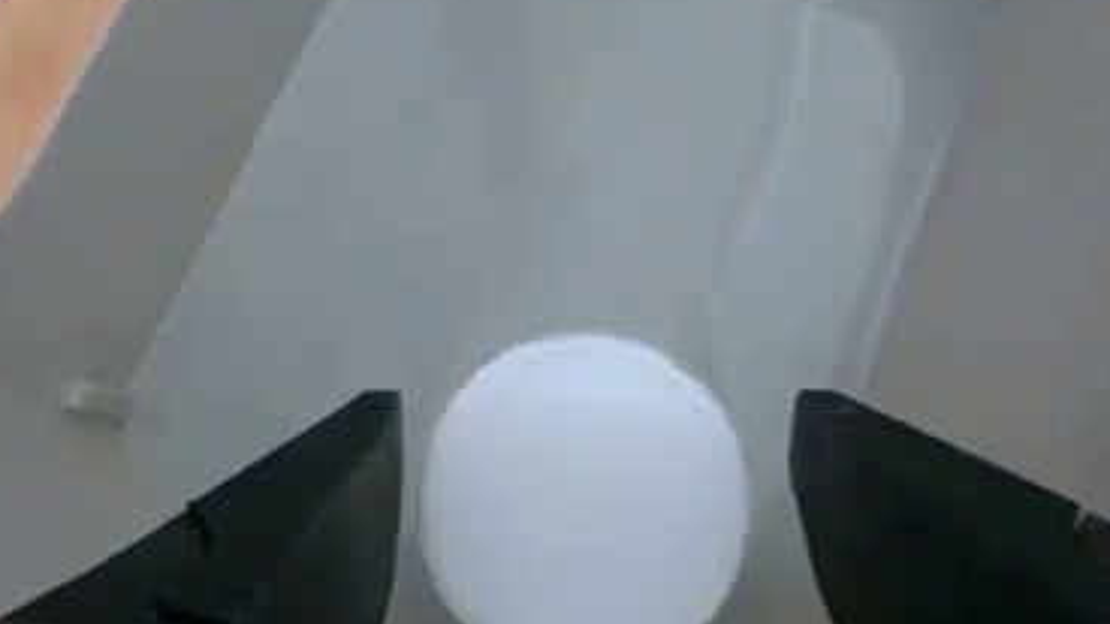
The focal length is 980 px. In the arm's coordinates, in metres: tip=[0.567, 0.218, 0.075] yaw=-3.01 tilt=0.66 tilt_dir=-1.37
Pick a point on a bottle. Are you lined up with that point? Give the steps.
Bottle: at (586, 504)
Spot straight below the gripper: (591, 426)
Gap right in the image ≈ -0.001 m
Gap up in the image ≈ -0.009 m
Image right, in the arm's axes = (cos(yaw), sin(yaw)) = (cos(-3.01), sin(-3.01)) = (-0.991, -0.131)
Image up, in the arm's axes = (-sin(yaw), cos(yaw)) = (0.131, -0.991)
Move = gap right × image right + gap up × image up = -0.001 × (-0.991, -0.131) + (-0.009) × (0.131, -0.991) = (0.000, 0.009) m
Goal = tip + move = (0.567, 0.218) + (0.000, 0.009) = (0.567, 0.227) m
Length of the move = √(0.000² + 0.009²) = 0.009 m
Lined up (within 0.02 m)? 0.009 < 0.02, so yes
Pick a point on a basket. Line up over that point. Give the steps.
Basket: at (285, 227)
Spot straight below the gripper: (591, 426)
Gap right in the image ≈ -0.054 m
Gap up in the image ≈ 0.048 m
Image right, in the arm's axes = (cos(yaw), sin(yaw)) = (cos(-3.01), sin(-3.01)) = (-0.991, -0.131)
Image up, in the arm's axes = (-sin(yaw), cos(yaw)) = (0.131, -0.991)
Move = gap right × image right + gap up × image up = -0.054 × (-0.991, -0.131) + 0.048 × (0.131, -0.991) = (0.060, -0.040) m
Goal = tip + move = (0.567, 0.218) + (0.060, -0.040) = (0.627, 0.178) m
Length of the move = √(0.060² + (-0.040)²) = 0.072 m
Lined up before the move (within 0.02 m)? 0.072 ≥ 0.02, so no
